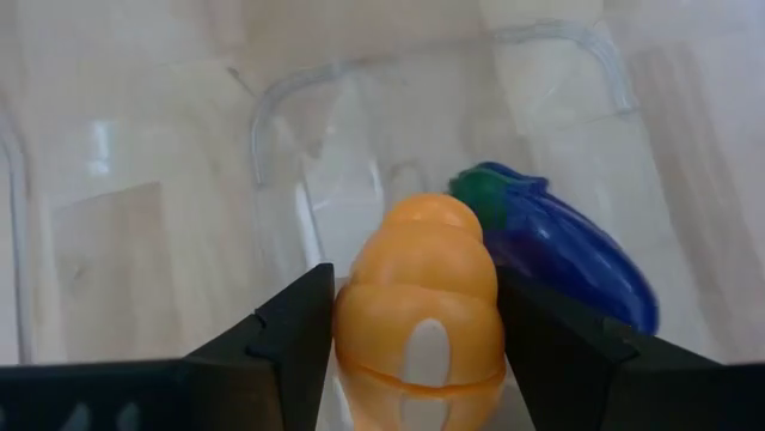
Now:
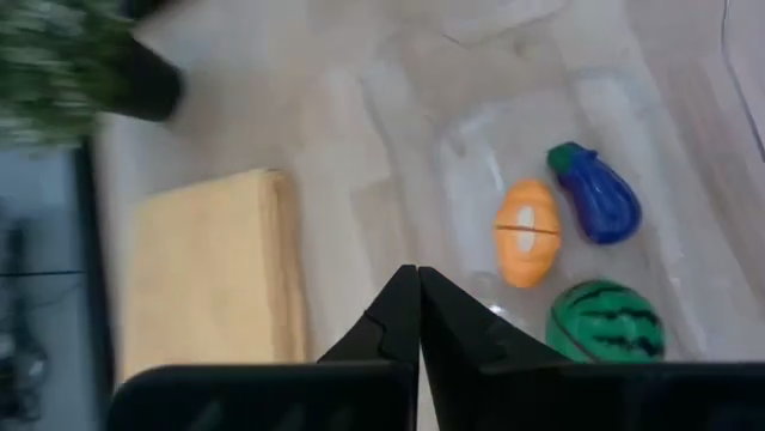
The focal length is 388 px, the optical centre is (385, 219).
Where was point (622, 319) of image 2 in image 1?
out of view
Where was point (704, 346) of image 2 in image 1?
out of view
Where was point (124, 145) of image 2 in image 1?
out of view
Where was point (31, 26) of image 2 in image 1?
out of view
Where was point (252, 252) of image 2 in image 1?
out of view
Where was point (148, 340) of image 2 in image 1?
out of view
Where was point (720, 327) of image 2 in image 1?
out of view
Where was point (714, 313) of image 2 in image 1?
out of view
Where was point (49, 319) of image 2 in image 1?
out of view
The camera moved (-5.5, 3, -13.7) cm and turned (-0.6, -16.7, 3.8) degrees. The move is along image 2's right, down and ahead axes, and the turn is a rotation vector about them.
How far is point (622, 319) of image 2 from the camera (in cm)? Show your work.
In image 1: out of view, so can't triangulate
Estimated depth ≈ 20.6 cm
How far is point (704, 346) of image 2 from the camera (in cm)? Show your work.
In image 1: out of view, so can't triangulate
Estimated depth ≈ 22.8 cm
